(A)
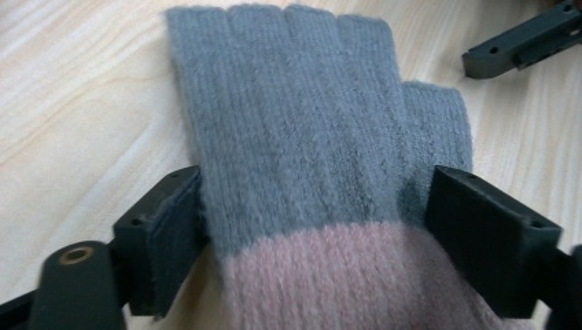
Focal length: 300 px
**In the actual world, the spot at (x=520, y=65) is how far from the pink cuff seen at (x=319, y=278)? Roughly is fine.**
14 cm

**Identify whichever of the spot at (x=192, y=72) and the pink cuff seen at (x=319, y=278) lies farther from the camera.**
The spot at (x=192, y=72)

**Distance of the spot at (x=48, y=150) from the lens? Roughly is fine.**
10 cm

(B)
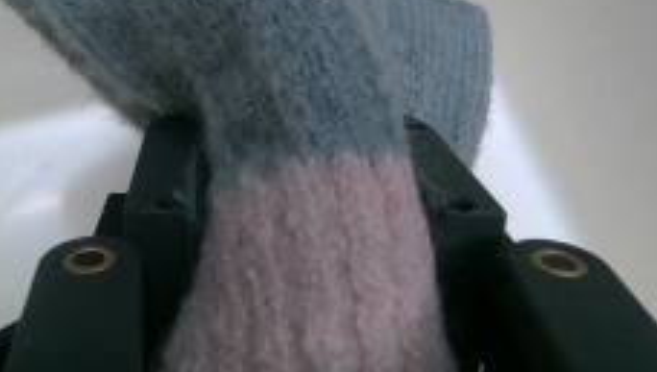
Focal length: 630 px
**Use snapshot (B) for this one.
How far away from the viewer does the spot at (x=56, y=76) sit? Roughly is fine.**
20 cm

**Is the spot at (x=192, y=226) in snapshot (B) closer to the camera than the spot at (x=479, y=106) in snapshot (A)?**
Yes

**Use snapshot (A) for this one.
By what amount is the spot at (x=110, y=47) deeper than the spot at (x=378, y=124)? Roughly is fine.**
2 cm

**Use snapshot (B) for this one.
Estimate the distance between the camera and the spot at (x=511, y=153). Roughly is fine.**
23 cm

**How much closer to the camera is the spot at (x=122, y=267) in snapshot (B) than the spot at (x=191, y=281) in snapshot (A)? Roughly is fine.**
2 cm

